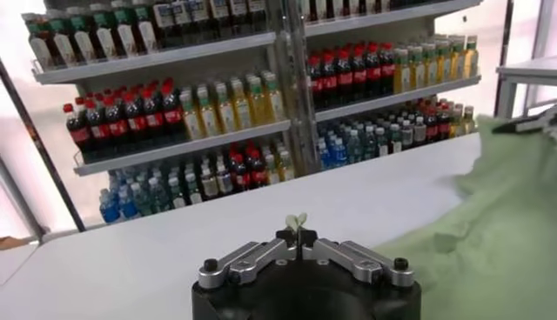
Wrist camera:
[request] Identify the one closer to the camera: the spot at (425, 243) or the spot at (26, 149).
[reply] the spot at (425, 243)
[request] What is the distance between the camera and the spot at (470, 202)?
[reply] 0.397 meters
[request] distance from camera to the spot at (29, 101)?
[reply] 1.483 meters
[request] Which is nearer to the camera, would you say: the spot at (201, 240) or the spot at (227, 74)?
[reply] the spot at (201, 240)
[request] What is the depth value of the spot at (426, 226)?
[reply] 0.375 meters
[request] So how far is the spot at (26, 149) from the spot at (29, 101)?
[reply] 0.311 meters
